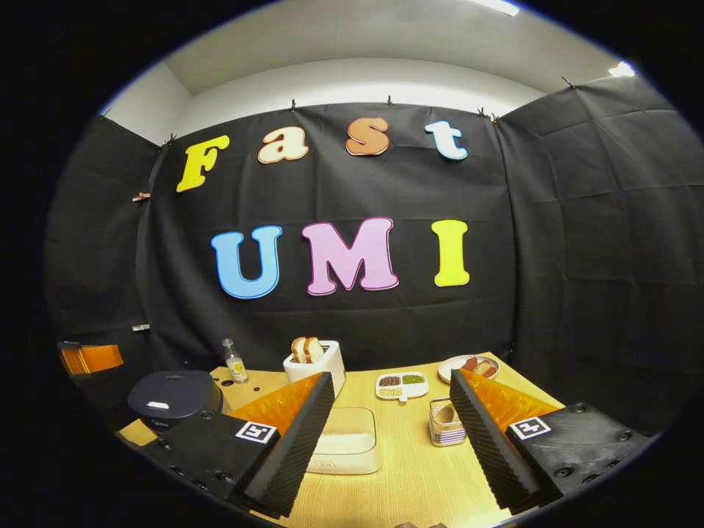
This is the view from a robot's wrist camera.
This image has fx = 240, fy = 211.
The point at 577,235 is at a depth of 0.656 meters.
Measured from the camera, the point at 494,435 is 0.052 meters away.
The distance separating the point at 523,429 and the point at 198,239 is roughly 1.143 meters.
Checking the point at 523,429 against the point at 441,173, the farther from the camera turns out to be the point at 441,173.
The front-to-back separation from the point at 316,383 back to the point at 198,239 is 0.760 meters.
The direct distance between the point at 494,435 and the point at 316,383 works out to 0.102 meters.
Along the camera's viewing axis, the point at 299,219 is 0.919 meters out.
